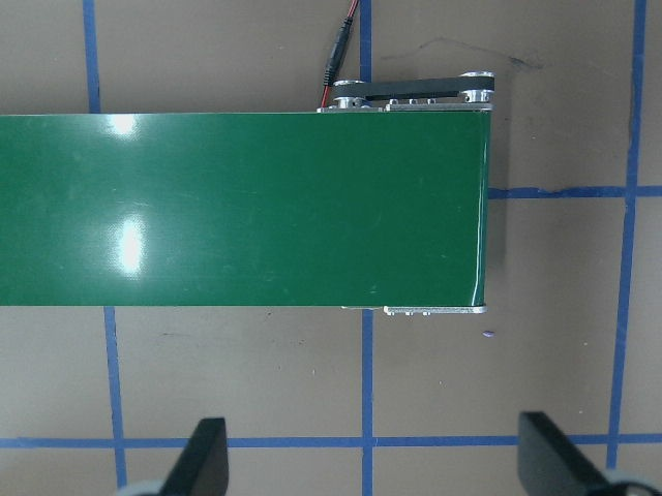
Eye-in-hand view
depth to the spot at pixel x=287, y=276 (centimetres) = 38.0
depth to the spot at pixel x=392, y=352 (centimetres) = 45.5
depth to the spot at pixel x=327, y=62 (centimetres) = 41.6
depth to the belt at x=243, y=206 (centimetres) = 37.4
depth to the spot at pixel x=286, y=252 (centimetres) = 37.8
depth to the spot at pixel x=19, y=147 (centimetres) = 36.9
